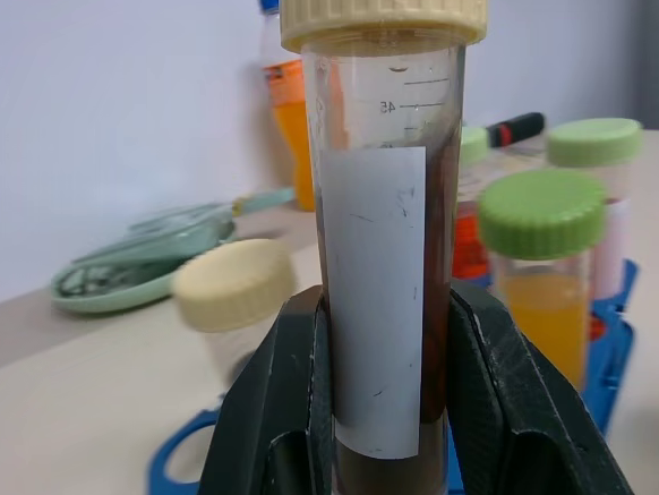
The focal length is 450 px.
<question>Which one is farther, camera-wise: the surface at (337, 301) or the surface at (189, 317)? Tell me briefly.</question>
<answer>Probably the surface at (189, 317).</answer>
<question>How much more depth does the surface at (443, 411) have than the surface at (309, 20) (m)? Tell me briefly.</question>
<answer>Just about 0.02 meters.</answer>
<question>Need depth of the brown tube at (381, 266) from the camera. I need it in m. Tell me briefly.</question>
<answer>Roughly 0.07 meters.</answer>
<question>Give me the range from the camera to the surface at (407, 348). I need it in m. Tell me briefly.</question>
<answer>It's 0.08 meters away.</answer>
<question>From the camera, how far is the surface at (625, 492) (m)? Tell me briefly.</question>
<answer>Looks like 0.05 meters.</answer>
